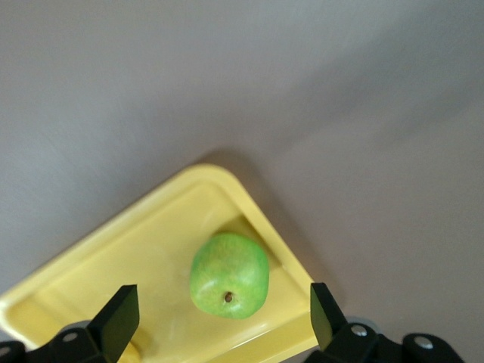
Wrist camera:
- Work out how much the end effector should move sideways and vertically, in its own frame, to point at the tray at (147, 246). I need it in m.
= 0.092 left, 0.026 down
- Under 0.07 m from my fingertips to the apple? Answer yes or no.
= No
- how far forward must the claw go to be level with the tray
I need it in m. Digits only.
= 0.149
